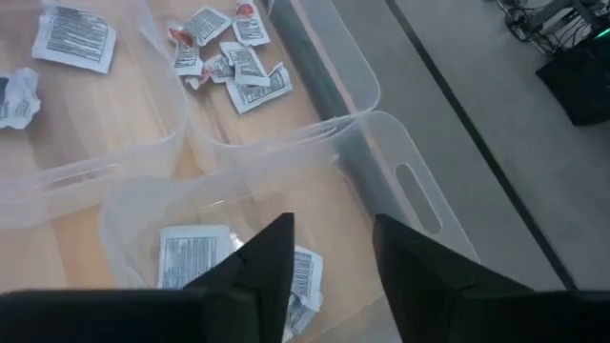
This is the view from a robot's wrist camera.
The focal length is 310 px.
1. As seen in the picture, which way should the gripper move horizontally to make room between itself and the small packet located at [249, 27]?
right
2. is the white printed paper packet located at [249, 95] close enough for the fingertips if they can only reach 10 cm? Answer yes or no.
no
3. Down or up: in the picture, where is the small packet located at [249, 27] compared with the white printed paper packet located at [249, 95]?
up
